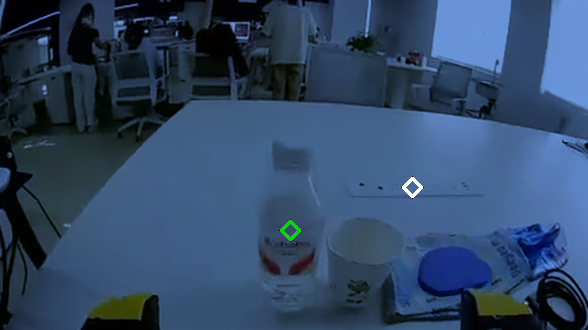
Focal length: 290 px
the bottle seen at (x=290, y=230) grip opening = 49 mm
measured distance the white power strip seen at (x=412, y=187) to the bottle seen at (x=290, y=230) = 367 mm
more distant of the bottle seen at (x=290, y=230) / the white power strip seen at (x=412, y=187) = the white power strip
